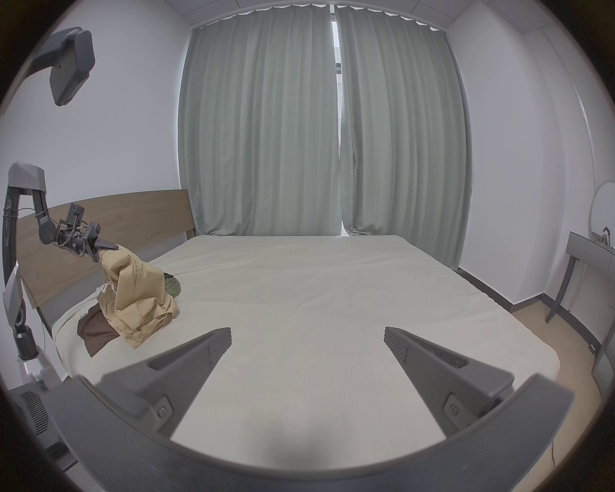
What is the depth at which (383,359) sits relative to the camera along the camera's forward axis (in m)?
0.33

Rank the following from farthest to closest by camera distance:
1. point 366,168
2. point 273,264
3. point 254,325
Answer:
1. point 366,168
2. point 273,264
3. point 254,325

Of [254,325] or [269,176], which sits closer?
[254,325]

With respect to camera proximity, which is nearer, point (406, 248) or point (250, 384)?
point (250, 384)

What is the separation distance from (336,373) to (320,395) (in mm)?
61

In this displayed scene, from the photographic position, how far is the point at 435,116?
1021 mm

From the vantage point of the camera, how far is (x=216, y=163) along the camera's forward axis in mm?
1288

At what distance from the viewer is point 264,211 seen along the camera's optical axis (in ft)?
4.73

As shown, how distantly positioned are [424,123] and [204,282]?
6.491 ft

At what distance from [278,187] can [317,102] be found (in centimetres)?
81.4

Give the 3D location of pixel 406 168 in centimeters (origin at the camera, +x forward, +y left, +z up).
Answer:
(122.9, -86.1, 68.0)

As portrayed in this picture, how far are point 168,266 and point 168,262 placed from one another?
0.288ft

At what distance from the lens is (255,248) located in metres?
1.14

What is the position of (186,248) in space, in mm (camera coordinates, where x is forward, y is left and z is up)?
(1123, 946, -18)

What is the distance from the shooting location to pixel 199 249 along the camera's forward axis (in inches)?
43.15

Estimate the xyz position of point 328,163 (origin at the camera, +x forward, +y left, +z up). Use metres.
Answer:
(1.274, -0.170, 0.680)

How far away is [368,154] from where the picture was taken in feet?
3.93

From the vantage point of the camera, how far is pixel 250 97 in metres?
1.08

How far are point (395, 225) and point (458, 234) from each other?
75.6 cm

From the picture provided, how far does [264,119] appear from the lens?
1.15 meters

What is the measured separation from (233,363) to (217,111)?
71.25 inches

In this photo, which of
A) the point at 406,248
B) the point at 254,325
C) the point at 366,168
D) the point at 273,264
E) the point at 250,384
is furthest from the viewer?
the point at 366,168

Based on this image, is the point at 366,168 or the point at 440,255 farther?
the point at 440,255
